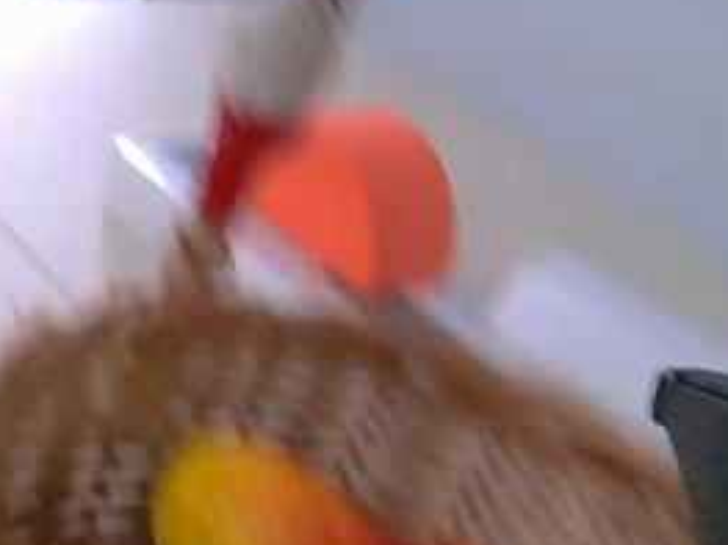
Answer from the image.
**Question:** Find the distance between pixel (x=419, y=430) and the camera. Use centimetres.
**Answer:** Looks like 28.8 centimetres.

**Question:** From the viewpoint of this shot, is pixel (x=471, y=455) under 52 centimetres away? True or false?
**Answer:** true

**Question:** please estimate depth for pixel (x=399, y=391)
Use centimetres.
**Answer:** Maybe 29.0 centimetres.

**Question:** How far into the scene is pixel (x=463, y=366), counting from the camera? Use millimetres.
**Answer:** Close to 289 millimetres.

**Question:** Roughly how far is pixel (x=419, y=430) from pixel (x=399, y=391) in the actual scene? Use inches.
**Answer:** That's roughly 0.4 inches.

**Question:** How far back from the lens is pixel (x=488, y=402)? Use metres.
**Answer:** Somewhere near 0.288 metres.

